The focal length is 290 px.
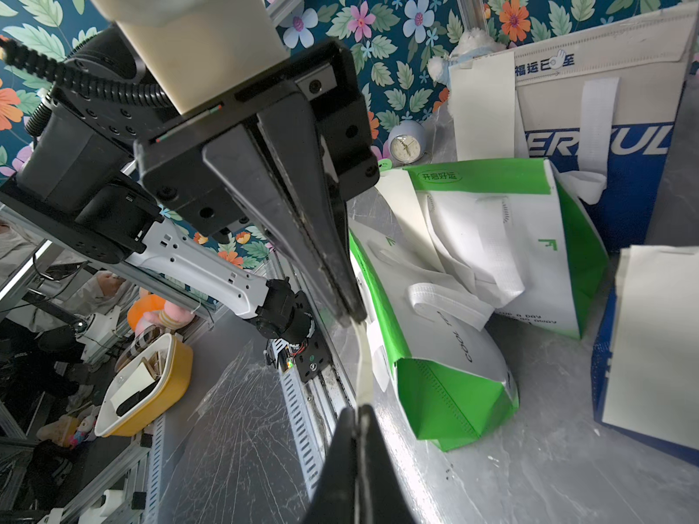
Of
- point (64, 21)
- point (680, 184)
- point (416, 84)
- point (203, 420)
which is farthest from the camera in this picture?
point (416, 84)

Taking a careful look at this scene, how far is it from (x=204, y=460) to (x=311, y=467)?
0.275m

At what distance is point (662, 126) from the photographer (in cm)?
25.8

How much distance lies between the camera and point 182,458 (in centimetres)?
63.6

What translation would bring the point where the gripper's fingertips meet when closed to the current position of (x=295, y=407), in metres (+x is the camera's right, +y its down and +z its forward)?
(-0.098, 0.201, 0.449)

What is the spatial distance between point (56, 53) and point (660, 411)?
0.878 meters

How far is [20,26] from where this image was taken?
18.41 inches

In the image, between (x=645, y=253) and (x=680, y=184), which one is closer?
(x=645, y=253)

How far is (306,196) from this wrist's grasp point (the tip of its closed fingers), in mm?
73

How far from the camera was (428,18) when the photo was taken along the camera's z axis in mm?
685

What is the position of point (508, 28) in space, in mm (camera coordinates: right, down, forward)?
(369, -509, 671)

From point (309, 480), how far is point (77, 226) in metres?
0.455

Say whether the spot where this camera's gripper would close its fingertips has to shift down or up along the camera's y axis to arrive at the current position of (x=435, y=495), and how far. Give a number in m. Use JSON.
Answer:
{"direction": "down", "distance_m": 0.222}

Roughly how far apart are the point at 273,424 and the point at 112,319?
3.076 feet

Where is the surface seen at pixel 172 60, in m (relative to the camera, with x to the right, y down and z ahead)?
(-0.066, -0.071, 0.108)

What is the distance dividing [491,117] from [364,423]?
356mm

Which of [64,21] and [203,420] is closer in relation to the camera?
[64,21]

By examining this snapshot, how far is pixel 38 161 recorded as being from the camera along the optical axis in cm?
24.8

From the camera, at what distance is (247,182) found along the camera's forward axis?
0.352ft

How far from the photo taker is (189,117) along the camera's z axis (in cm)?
12.4

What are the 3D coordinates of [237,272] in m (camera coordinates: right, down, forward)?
(-0.189, 0.015, 0.496)

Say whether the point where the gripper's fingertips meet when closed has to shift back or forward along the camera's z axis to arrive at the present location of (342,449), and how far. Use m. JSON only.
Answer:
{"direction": "back", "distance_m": 0.019}

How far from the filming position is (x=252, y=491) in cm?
50.7

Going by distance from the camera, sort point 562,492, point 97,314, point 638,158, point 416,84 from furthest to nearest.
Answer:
point 97,314 → point 416,84 → point 562,492 → point 638,158

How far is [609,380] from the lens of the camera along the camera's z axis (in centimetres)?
19.6

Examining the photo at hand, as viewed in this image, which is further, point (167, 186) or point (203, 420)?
point (203, 420)

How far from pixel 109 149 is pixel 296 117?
0.198 meters
